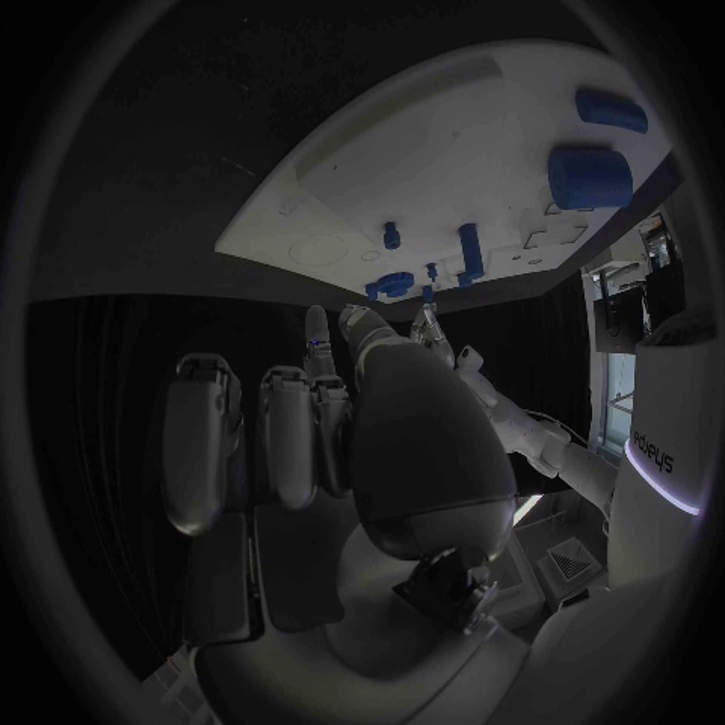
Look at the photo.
1. Give the 3D distance separating the surface at (254,286) and the surface at (210,197).
Somewhere around 16.5 centimetres.
2. Give the 3D distance separating the surface at (256,246) and the surface at (491,295).
Somewhere around 59.3 centimetres.
3. Give the 3D distance separating the surface at (402,222) and the surface at (422,200).
Somewhere around 2.6 centimetres.
4. Can you tell how far the surface at (402,222) is from the camera?
It's about 14.2 centimetres away.
5. Tell me the distance between the camera and the surface at (422,200).
Depth: 11.7 centimetres.
6. Is the camera closer to the surface at (210,197) than to the surface at (256,246)? (yes/no)
Yes.
